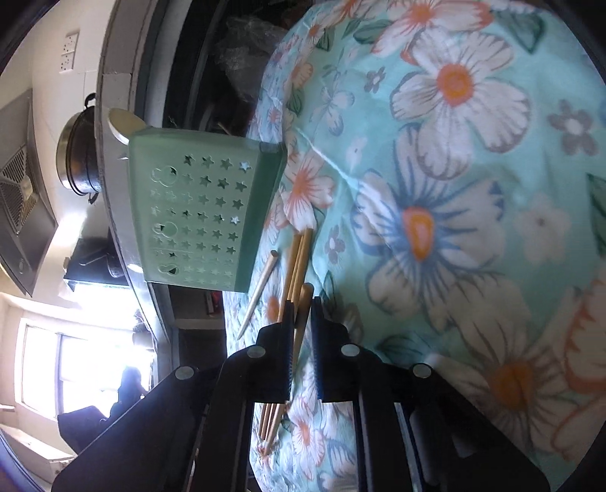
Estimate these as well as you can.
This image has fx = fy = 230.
**Depth check: which is nearer the camera, the surface at 109,268 or the surface at 434,307?**
surface at 434,307

**distance from camera to the surface at 162,153? (Unit: m) Roughly is fine. Digits only.**
0.16

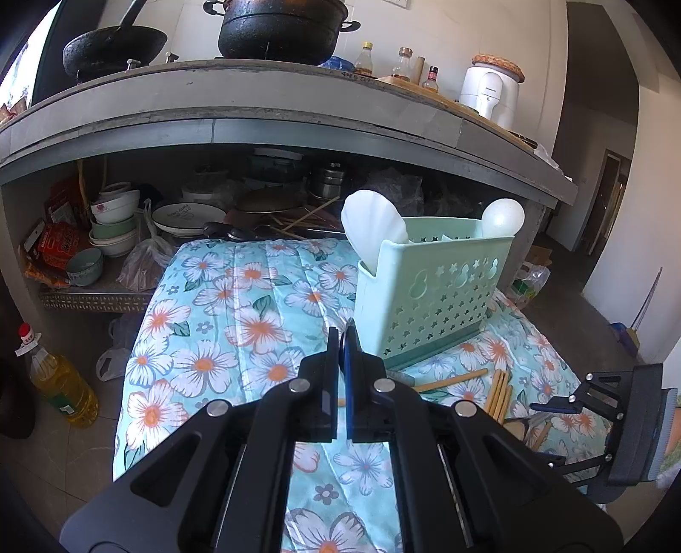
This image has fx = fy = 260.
**Depth check: which is nearer the camera, the surface at 560,348 or the surface at 437,208?**
surface at 437,208

**distance from camera to the surface at 488,330? (Unit: m) Roughly is fine. Digits only.**
0.33

